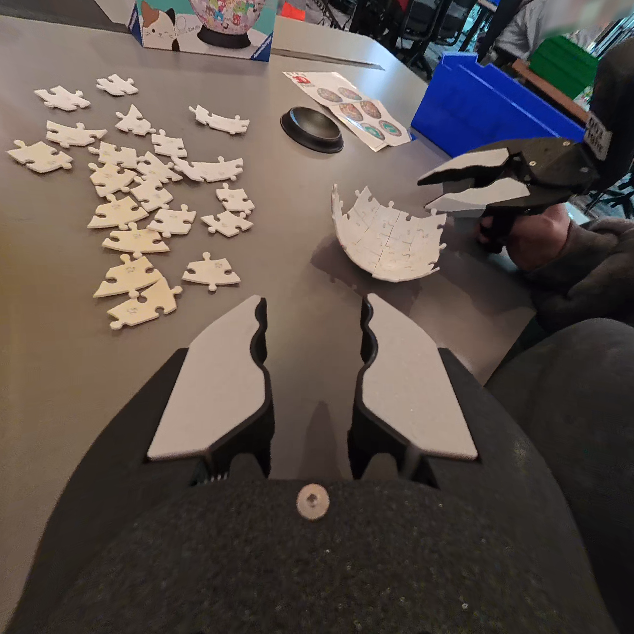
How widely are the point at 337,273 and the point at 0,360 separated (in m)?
0.225

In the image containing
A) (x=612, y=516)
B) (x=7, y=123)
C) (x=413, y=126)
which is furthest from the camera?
(x=413, y=126)

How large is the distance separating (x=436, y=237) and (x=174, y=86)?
347mm

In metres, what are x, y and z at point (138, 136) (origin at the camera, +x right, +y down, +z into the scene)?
(-0.170, -0.172, 0.253)

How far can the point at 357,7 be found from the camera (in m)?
2.542

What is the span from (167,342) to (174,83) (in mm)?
335

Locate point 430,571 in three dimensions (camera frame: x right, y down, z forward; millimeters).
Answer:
(17, 39, 41)

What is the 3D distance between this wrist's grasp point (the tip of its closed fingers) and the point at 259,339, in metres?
0.053

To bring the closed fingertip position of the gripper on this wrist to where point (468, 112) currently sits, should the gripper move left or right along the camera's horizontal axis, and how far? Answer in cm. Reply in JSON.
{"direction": "right", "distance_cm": 25.0}

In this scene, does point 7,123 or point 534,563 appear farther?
point 7,123

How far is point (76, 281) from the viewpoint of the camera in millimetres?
170

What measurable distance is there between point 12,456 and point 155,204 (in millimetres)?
183

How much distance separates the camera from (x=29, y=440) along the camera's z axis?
12.7cm

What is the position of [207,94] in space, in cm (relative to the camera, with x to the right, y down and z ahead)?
(-13.5, -27.4, 32.7)

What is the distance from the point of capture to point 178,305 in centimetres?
18.5

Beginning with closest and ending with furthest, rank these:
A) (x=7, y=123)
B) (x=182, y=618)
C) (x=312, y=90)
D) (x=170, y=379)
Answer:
(x=182, y=618) < (x=170, y=379) < (x=7, y=123) < (x=312, y=90)

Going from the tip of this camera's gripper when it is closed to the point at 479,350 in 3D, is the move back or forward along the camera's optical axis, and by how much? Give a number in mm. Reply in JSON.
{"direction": "forward", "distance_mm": 120}

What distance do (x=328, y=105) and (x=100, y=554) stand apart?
538mm

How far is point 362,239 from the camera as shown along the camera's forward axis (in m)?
0.261

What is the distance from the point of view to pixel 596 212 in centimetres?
275.2

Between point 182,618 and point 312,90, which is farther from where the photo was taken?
point 312,90

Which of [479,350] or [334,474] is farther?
[479,350]

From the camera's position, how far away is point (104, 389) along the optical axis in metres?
0.147

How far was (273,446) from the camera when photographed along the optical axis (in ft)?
0.528

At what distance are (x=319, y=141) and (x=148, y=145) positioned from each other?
0.647 ft

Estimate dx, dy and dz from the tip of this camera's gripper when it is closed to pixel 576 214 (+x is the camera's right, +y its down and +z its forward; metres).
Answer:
(0.536, -0.201, 0.406)

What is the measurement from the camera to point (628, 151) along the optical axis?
233 millimetres
